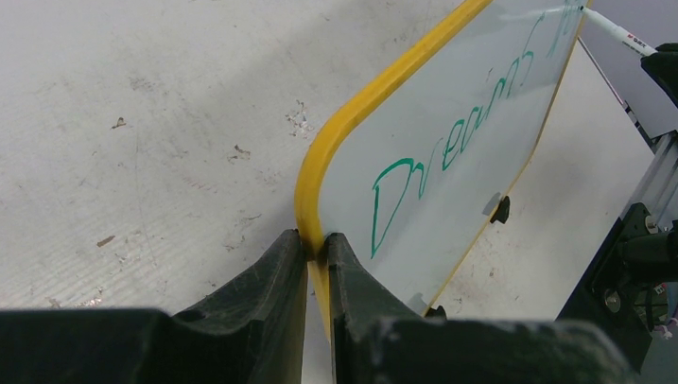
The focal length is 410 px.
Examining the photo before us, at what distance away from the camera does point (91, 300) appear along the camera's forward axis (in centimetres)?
27.5

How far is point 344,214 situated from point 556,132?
20.33 inches

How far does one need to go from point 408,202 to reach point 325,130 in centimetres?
8.8

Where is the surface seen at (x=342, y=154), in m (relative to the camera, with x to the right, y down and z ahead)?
(0.001, -0.012, 0.133)

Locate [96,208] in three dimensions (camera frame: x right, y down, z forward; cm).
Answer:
(-17.5, 1.2, 29.1)

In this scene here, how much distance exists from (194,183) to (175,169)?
1.8cm

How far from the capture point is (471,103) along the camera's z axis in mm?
216

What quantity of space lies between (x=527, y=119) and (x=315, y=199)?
27.6 cm

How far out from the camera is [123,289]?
28.5cm

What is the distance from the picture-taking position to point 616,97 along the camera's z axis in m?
0.672

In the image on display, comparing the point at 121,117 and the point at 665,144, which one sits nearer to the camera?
the point at 121,117

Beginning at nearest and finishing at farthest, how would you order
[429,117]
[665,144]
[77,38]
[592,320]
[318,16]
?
[429,117]
[77,38]
[318,16]
[592,320]
[665,144]

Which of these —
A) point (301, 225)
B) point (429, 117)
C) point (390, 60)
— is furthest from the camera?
point (390, 60)

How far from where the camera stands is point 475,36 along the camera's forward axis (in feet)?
0.585

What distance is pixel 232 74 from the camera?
36.7 centimetres

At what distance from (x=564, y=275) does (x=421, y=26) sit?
0.350 meters

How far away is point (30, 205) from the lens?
0.273 m

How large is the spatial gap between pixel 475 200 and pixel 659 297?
0.434m

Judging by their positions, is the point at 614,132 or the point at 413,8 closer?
the point at 413,8

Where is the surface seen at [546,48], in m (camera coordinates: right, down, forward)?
(0.145, -0.100, 0.288)

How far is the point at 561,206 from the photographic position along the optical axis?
53.1 cm

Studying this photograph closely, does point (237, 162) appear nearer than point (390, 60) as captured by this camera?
Yes

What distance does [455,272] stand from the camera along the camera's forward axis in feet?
1.394
